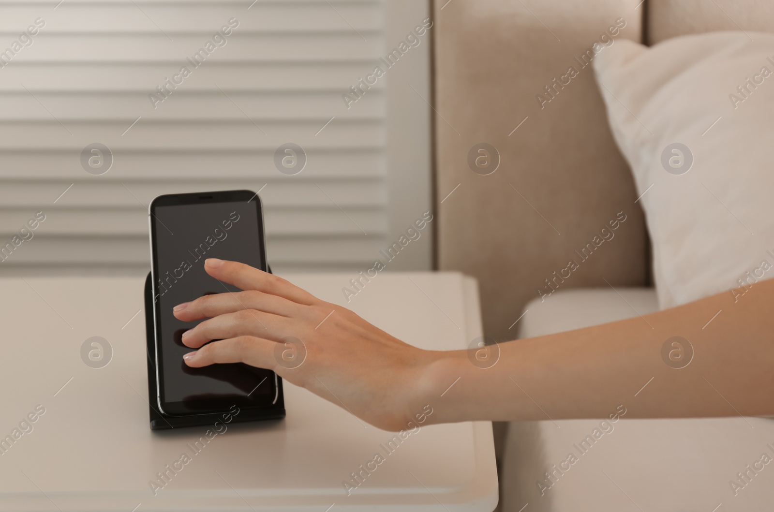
the black phone stand at pixel (193, 419) physical width = 3.8 inches
the black smartphone at pixel (189, 282) max extent = 5.7 inches
the black phone stand at pixel (193, 419) range from camera = 25.4 inches
the black smartphone at pixel (189, 282) aperture needed = 3.0 inches
